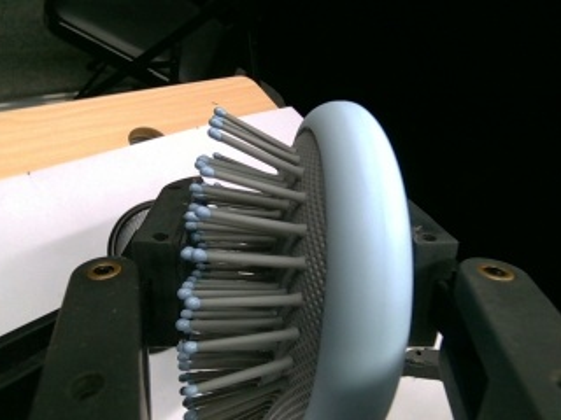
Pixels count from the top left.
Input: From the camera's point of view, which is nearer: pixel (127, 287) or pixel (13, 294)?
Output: Pixel (127, 287)
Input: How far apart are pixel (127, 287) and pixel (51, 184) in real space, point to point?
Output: 33.6 centimeters
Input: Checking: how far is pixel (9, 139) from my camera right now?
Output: 37.0 centimeters
